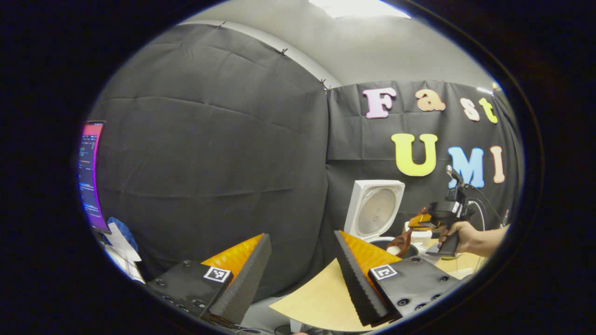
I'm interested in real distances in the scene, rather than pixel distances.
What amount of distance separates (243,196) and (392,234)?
99.6cm

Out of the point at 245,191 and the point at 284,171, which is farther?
the point at 284,171

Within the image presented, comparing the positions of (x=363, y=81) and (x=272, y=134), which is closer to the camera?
(x=272, y=134)

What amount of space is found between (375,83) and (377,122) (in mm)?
511

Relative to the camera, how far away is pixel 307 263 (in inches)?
39.67

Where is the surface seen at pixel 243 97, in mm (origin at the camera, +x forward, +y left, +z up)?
(636, 279, 409)

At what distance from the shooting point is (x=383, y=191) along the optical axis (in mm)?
449

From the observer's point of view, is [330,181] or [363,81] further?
[363,81]

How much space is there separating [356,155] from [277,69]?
3.029 ft

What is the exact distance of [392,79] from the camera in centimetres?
91.8

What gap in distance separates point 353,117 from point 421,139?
59.8 centimetres

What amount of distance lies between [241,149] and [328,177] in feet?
2.376

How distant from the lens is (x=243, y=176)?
2.176 ft

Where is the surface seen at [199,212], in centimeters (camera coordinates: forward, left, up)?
(49.3, 40.8, -20.9)

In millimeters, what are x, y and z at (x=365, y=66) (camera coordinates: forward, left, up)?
(2039, -1324, 2301)

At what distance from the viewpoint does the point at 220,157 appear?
575 millimetres

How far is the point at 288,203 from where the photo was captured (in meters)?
0.886

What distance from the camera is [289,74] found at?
35.49 inches

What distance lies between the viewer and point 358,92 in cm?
111.5

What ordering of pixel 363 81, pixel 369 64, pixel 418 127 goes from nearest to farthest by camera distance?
pixel 418 127 → pixel 369 64 → pixel 363 81

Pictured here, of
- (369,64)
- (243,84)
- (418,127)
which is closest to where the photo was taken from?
(243,84)

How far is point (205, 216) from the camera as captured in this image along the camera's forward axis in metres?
0.511

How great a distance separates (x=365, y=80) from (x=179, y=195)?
148.16 inches
